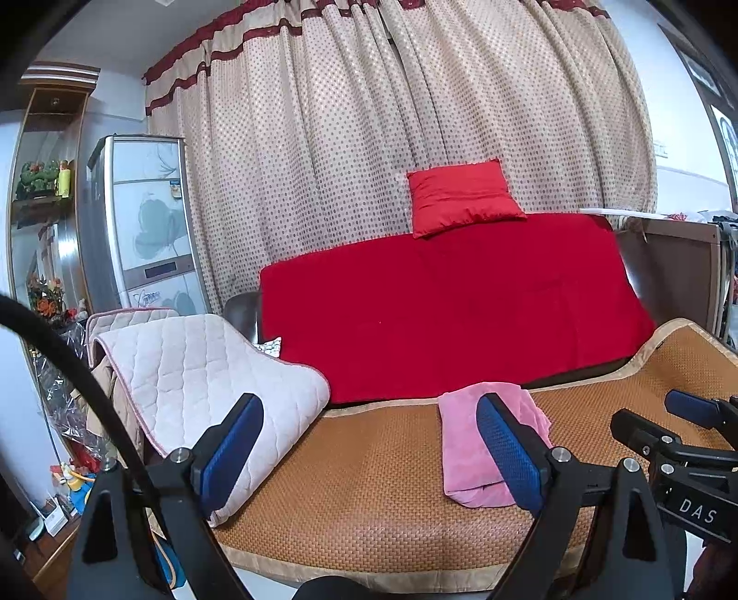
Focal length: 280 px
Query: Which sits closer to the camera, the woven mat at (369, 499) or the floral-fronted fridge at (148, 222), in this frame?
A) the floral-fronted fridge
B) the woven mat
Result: B)
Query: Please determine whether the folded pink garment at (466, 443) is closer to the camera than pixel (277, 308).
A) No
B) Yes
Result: B)
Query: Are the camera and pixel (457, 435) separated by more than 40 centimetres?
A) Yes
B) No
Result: A)
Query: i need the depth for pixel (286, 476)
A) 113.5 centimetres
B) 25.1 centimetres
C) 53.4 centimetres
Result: C)
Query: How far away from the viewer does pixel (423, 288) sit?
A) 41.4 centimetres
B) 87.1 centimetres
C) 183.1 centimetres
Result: B)
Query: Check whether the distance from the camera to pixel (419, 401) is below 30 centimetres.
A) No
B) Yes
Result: A)
